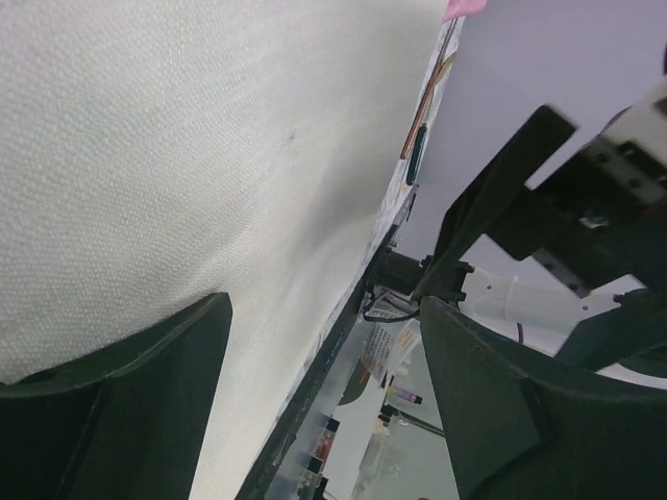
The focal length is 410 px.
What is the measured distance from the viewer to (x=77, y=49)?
6.8 cm

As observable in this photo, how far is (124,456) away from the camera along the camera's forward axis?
0.248ft

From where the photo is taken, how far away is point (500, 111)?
0.74 meters

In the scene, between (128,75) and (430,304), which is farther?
(430,304)

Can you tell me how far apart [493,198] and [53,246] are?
211 mm

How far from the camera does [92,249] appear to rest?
0.09m

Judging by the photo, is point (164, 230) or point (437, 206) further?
point (437, 206)

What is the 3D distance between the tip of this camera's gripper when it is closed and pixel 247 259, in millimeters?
36

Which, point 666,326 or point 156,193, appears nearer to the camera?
point 156,193

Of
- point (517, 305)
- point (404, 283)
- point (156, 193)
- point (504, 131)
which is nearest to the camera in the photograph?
point (156, 193)

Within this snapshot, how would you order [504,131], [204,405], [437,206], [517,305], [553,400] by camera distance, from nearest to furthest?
1. [553,400]
2. [204,405]
3. [517,305]
4. [504,131]
5. [437,206]

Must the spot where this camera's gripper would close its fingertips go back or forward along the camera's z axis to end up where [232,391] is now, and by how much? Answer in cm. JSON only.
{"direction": "forward", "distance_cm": 5.2}

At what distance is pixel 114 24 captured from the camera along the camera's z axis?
7.3 cm

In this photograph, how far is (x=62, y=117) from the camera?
0.07 m

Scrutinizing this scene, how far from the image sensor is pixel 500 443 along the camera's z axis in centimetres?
8.1

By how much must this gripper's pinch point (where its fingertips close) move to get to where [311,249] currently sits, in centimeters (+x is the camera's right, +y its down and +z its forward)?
(-0.7, -2.1, 9.8)

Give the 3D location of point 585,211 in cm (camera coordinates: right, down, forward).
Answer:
(15.2, -2.4, 23.6)

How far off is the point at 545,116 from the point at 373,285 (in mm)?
488

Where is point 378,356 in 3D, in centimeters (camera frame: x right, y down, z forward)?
(15.9, 30.5, 121.2)

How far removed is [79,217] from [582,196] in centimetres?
25.0

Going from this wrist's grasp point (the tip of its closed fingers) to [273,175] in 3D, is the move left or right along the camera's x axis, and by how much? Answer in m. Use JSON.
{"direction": "left", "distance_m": 0.019}

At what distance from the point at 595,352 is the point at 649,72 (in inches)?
25.50

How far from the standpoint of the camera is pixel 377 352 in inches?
47.66

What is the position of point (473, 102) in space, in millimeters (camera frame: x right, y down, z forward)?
(275, -280, 753)

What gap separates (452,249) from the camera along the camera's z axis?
0.23m

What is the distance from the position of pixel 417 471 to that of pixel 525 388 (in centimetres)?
297.1

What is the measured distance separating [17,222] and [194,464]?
8.3 cm
